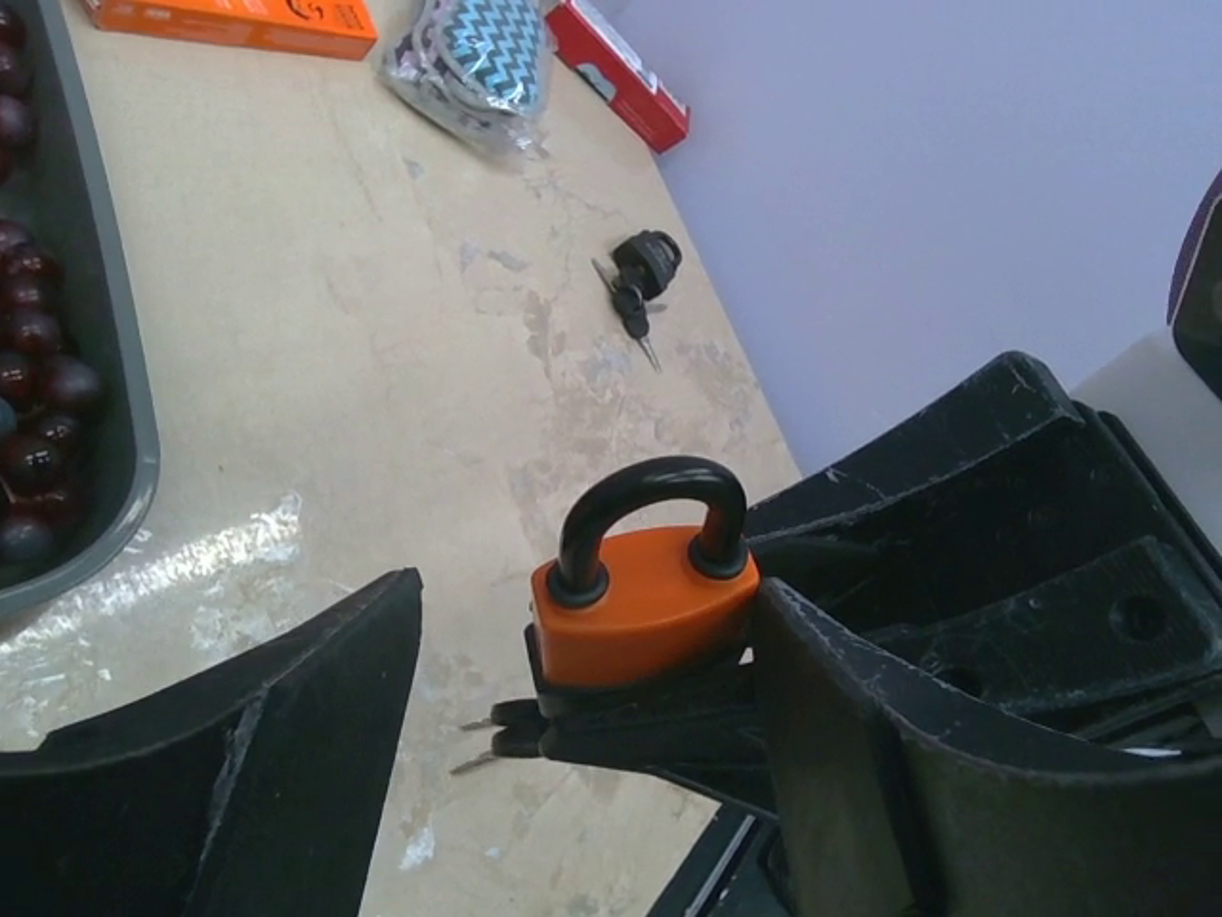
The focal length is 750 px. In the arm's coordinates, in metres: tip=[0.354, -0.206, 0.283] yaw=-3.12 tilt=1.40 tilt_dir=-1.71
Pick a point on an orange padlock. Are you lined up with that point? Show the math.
Orange padlock: at (634, 606)
Where the gripper would land, going straight down: (582, 587)
Gap right in the picture ≈ -0.001 m
Gap up in the picture ≈ -0.008 m
Picture right, in the arm's axes = (cos(yaw), sin(yaw)) = (cos(-3.12), sin(-3.12)) = (-1.000, -0.022)
Picture up, in the arm's axes = (-sin(yaw), cos(yaw)) = (0.022, -1.000)
Move = gap right × picture right + gap up × picture up = -0.001 × (-1.000, -0.022) + (-0.008) × (0.022, -1.000) = (0.001, 0.008) m
Target = tip + move = (0.354, -0.206) + (0.001, 0.008) = (0.355, -0.198) m
Length of the move = √(0.001² + 0.008²) = 0.008 m
Lined up (within 0.02 m)? 0.008 < 0.02, so yes
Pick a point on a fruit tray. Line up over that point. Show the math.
Fruit tray: at (58, 191)
Where the gripper would land, going straight down: (582, 587)
Gap right in the picture ≈ -0.112 m
Gap up in the picture ≈ 0.203 m
Picture right, in the arm's axes = (cos(yaw), sin(yaw)) = (cos(-3.12), sin(-3.12)) = (-1.000, -0.022)
Picture up, in the arm's axes = (-sin(yaw), cos(yaw)) = (0.022, -1.000)
Move = gap right × picture right + gap up × picture up = -0.112 × (-1.000, -0.022) + 0.203 × (0.022, -1.000) = (0.116, -0.201) m
Target = tip + move = (0.354, -0.206) + (0.116, -0.201) = (0.470, -0.407) m
Length of the move = √(0.116² + (-0.201)²) = 0.232 m
Lined up before moving (within 0.02 m)? 0.232 ≥ 0.02, so no
